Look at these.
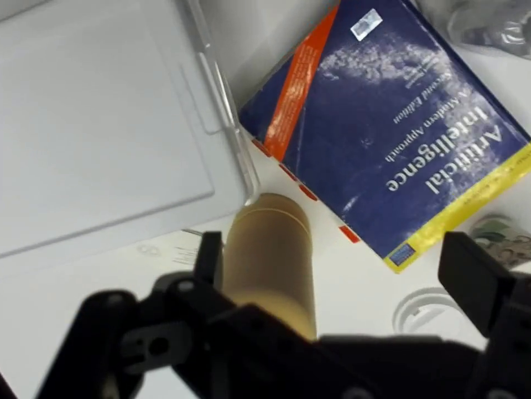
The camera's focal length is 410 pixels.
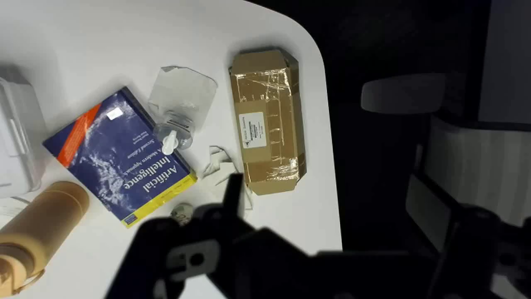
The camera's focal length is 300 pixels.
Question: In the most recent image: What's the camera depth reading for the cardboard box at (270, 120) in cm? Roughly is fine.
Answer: 64 cm

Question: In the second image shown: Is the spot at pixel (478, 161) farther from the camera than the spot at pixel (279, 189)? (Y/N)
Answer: Y

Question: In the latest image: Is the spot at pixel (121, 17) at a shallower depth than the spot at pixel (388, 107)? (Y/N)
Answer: Y

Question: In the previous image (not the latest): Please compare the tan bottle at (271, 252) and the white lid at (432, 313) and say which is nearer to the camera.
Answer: the tan bottle

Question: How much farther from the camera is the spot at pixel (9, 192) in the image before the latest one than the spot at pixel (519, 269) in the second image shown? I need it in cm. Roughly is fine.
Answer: 24 cm

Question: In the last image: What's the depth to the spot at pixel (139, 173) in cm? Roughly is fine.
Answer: 64 cm

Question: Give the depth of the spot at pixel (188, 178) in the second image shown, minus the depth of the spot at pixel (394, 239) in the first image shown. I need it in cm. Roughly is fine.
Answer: 23 cm

